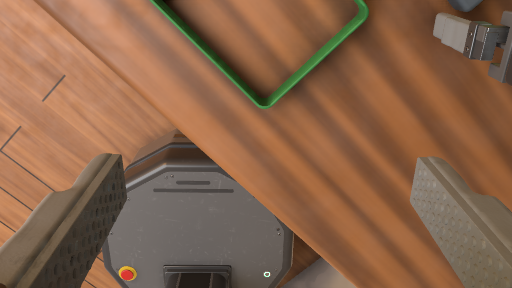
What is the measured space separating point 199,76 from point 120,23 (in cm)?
8.6

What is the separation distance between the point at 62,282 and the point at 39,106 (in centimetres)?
125.8

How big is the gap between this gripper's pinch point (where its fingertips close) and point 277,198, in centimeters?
30.3

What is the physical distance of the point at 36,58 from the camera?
1163mm

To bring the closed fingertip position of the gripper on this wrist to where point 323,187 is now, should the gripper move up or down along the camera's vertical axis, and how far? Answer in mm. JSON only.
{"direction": "down", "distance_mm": 34}

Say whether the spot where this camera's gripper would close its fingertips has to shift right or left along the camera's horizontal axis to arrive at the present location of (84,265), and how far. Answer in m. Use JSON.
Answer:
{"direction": "left", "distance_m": 0.055}

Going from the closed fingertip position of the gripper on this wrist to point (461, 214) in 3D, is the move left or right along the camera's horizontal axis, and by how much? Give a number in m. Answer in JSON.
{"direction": "right", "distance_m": 0.056}

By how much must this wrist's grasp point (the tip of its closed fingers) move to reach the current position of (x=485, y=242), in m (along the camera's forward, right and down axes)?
(-0.051, 0.056, 0.013)

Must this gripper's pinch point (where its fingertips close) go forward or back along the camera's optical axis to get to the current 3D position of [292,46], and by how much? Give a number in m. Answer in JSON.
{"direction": "forward", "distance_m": 0.234}

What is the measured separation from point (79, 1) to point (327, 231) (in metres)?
0.346

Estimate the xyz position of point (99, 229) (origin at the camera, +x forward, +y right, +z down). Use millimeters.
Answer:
(136, -50, 28)

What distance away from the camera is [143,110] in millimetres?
1225

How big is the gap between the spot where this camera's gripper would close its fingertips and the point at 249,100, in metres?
0.261

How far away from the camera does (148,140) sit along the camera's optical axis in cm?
126.2

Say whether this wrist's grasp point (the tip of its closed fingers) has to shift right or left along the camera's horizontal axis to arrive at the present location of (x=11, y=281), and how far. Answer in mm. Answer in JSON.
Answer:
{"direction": "left", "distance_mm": 60}

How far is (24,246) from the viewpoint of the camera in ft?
0.345

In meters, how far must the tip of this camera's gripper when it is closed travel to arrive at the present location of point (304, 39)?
0.260

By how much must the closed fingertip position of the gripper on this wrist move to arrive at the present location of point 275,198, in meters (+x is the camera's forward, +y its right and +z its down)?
(0.299, 0.016, 0.047)

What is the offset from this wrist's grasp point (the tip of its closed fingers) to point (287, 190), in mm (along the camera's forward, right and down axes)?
(295, 29, 37)

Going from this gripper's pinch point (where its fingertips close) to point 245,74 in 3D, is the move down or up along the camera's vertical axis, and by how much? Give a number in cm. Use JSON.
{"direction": "up", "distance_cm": 8.0}
